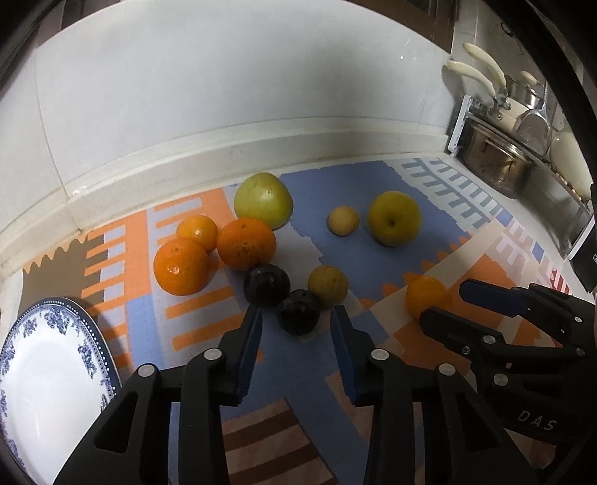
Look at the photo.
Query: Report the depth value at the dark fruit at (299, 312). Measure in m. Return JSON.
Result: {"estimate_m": 0.124}
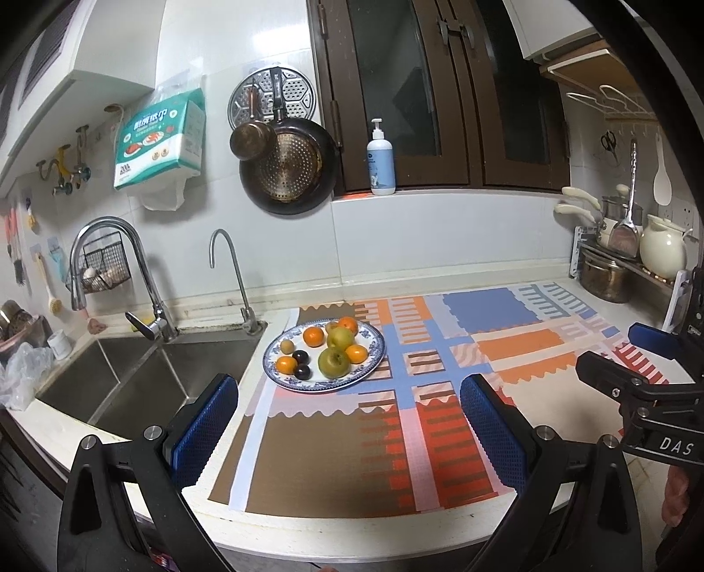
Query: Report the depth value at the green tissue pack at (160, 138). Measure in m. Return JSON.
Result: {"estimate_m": 0.406}
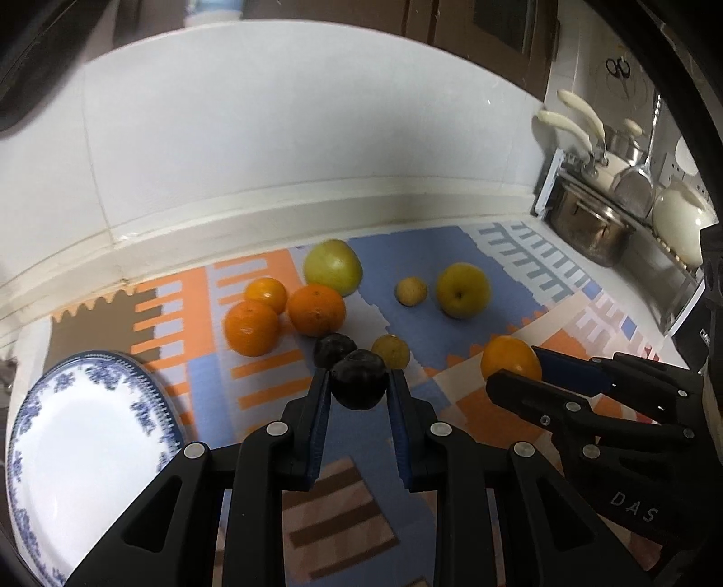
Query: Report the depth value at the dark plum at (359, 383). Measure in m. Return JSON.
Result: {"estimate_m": 0.115}
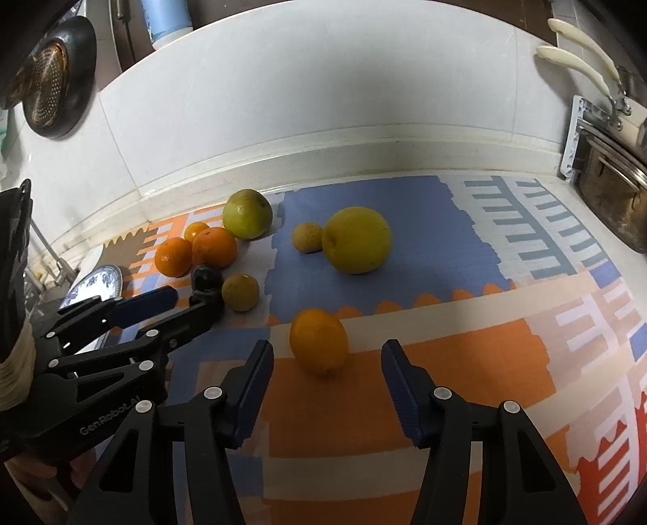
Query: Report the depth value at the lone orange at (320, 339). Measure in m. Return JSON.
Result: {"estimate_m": 0.127}
